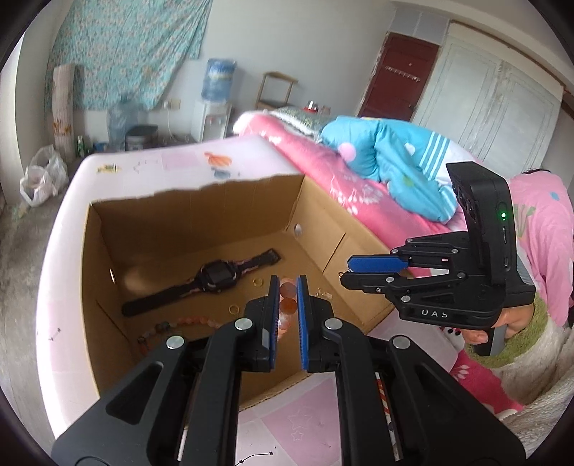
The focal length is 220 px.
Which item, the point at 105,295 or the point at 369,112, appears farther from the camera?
the point at 369,112

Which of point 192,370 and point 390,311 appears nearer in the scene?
point 192,370

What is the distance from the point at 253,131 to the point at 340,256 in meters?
0.622

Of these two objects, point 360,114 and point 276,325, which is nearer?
point 276,325

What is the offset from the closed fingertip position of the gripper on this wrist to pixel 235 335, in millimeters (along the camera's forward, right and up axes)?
(-60, -18, -3)

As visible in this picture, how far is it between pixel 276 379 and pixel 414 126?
0.887 m

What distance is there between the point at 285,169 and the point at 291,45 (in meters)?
2.019

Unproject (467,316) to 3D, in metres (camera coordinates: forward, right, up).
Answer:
(0.102, 0.119, -0.059)

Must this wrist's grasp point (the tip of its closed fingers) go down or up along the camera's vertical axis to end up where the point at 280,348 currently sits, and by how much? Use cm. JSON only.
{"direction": "down", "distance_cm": 10.5}

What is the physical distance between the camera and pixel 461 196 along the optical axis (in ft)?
0.452

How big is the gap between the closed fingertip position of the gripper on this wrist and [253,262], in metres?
0.186

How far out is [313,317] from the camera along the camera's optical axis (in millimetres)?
85

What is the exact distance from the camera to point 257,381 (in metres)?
0.193

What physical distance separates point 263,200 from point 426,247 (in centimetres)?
22.3

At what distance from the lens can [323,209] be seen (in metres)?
0.310

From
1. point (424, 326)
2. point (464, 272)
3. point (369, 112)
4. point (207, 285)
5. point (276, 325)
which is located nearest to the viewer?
point (276, 325)

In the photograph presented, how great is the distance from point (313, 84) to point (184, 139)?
1544mm

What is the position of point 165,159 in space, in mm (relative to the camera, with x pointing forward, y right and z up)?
(477, -311, 174)

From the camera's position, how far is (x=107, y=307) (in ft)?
0.479

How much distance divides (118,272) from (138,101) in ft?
5.867

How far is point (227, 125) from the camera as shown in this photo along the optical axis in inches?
68.94

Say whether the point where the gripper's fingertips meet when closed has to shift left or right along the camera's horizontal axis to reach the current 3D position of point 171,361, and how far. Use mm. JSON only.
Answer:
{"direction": "left", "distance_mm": 37}

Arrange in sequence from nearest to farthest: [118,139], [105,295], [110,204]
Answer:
1. [105,295]
2. [110,204]
3. [118,139]

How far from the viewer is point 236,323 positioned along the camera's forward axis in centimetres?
7.8

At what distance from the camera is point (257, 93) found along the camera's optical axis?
1880 mm

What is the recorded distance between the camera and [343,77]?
2.261m

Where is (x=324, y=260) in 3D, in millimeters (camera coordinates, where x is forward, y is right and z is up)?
(332, 54, -48)
